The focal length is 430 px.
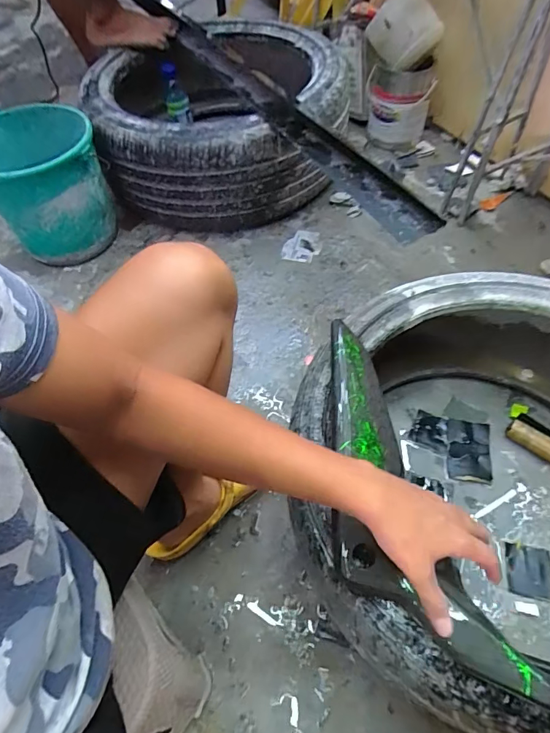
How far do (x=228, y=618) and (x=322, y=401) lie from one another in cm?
35.8

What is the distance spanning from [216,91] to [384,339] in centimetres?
96.5

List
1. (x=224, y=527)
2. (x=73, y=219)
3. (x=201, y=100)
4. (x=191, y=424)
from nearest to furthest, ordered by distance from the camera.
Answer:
(x=191, y=424)
(x=224, y=527)
(x=73, y=219)
(x=201, y=100)

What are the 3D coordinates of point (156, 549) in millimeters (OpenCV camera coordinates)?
(-176, 273, 642)

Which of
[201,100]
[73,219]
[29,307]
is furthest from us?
[201,100]

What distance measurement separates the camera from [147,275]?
377 mm

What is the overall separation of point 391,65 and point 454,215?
401 mm

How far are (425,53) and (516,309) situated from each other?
794mm

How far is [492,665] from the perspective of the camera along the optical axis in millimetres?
380

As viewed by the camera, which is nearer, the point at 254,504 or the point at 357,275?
the point at 254,504

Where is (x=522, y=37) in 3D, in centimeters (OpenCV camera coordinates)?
(46.5, -61.9, 80.9)

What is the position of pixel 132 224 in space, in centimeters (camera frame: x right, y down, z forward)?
(-35.6, -35.6, 107.9)

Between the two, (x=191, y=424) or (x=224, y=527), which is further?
(x=224, y=527)

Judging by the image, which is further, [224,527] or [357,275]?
[357,275]

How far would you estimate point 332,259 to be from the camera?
102.0 cm

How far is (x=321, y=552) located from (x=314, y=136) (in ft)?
2.392

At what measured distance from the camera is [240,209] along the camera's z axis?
1001 mm

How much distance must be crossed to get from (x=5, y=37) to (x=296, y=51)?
1.212 metres

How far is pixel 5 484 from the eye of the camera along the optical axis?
23.9 cm

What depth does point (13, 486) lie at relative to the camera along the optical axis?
245 millimetres

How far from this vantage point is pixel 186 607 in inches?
25.17

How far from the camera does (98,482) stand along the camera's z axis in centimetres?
47.3

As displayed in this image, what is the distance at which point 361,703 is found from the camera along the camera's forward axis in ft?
1.870
